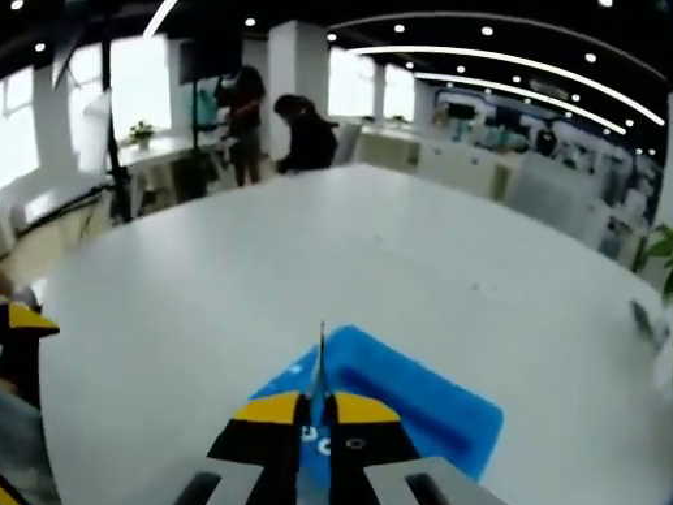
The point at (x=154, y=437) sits 16.6 cm from the camera.
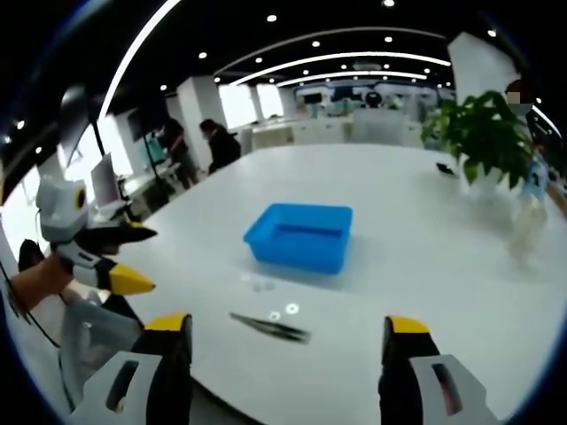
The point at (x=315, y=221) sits 37.2 cm from the camera.
